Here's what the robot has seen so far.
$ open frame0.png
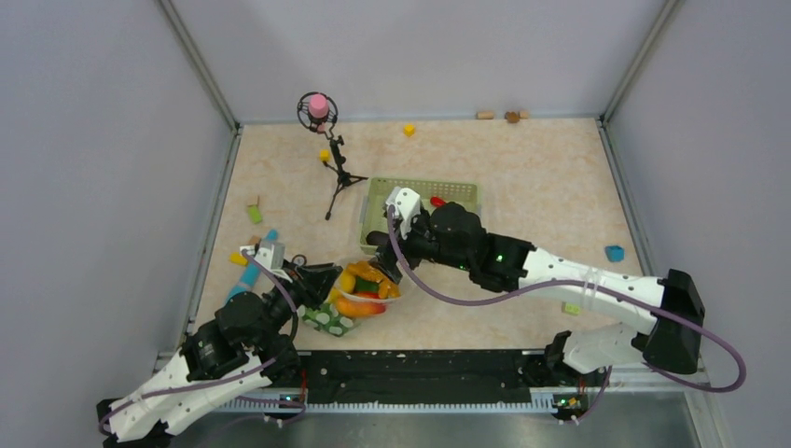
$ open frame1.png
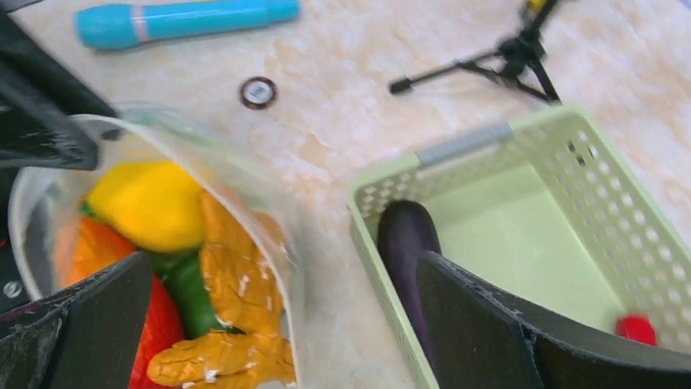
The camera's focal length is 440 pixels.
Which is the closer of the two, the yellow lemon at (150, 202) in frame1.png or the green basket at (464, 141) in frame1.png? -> the yellow lemon
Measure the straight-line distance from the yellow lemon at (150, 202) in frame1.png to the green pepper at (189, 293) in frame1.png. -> 0.058 metres
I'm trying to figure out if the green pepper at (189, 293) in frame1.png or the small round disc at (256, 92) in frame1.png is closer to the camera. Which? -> the green pepper
